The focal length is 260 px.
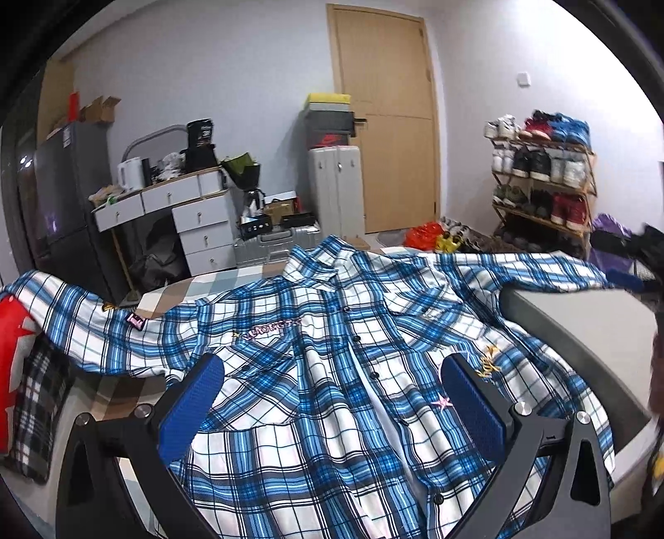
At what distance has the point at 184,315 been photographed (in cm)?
37.0

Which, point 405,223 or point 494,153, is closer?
point 494,153

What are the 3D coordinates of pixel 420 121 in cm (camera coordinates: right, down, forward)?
(67.3, -122.3, 155.6)

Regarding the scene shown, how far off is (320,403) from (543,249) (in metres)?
1.256

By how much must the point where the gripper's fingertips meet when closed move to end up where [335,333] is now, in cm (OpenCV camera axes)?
(0.6, 3.3, 21.2)

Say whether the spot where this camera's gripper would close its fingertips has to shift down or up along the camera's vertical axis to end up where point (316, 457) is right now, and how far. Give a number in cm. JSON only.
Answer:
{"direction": "down", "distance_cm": 11.6}

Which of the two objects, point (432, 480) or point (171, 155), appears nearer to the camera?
point (432, 480)

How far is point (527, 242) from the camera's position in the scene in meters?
0.981

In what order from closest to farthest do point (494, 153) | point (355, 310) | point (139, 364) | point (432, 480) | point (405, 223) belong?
point (432, 480), point (139, 364), point (355, 310), point (494, 153), point (405, 223)

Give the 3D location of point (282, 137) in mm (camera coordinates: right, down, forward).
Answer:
(-321, -960, 1461)

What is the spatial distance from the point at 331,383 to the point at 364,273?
24.5 cm

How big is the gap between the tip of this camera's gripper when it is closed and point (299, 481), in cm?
14.3

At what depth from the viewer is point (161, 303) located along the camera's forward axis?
0.454m

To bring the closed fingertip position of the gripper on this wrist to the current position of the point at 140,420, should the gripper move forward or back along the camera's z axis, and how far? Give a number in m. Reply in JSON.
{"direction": "back", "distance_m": 0.076}

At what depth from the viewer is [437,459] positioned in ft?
0.600

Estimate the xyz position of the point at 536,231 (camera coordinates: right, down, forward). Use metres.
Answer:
(1.046, -0.267, 0.971)

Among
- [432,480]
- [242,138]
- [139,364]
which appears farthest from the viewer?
[242,138]

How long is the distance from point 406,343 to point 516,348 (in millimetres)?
150

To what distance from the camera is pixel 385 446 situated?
0.198 m

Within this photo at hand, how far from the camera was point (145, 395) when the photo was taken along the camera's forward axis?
0.257 metres

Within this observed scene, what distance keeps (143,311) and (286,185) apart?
55.45 inches

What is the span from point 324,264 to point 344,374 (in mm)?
267

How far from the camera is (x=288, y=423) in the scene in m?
0.225

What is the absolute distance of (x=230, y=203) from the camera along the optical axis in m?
1.333

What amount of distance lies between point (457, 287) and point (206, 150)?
1.331 m

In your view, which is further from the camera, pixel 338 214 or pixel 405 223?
pixel 405 223

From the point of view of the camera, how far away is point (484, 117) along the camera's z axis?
3.800 ft
